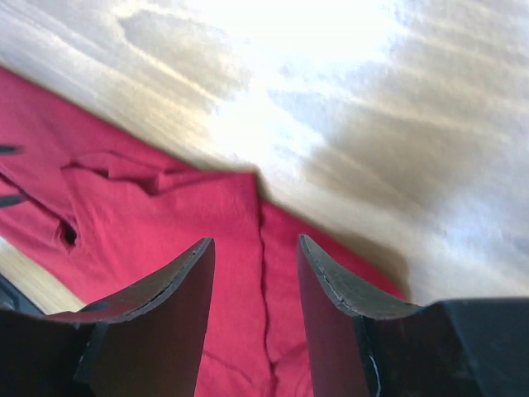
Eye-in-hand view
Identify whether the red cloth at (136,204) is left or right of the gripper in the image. left
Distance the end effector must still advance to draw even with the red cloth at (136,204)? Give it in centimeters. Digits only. 7.4
